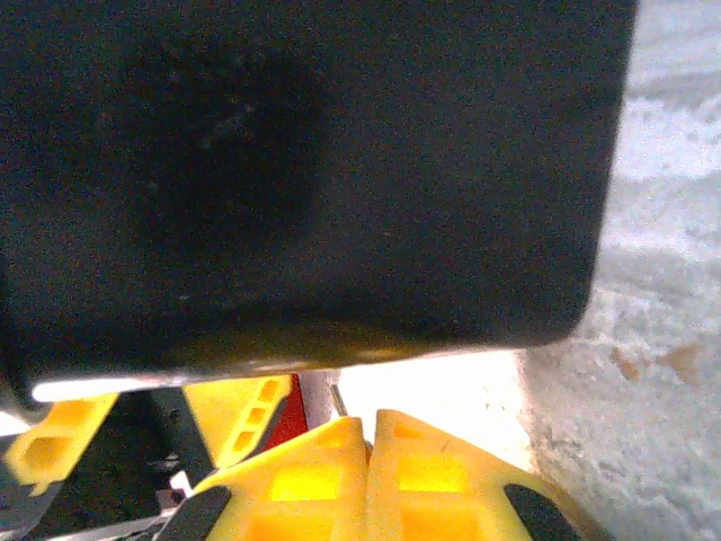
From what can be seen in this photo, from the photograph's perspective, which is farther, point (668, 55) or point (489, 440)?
point (489, 440)

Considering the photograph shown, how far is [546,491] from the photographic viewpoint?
0.063 m

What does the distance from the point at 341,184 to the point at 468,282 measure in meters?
0.023

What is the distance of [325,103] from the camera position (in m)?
0.054

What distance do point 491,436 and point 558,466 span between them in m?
0.017

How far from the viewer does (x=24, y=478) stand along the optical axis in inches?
3.44

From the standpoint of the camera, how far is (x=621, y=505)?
0.197ft

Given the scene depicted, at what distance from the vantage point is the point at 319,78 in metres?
0.053

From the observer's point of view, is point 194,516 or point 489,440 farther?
point 489,440

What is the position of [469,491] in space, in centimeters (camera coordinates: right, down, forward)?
(1.6, 3.2, 6.4)

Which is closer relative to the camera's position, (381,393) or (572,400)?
(572,400)

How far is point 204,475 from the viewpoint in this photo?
167 mm

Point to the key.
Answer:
[336,398]

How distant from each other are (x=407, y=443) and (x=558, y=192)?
0.048 meters

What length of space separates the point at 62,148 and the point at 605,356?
0.075 meters

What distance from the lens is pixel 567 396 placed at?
6.8 centimetres

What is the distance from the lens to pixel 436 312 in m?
0.064

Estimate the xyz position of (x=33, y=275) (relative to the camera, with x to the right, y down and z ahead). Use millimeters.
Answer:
(-40, 1, 52)
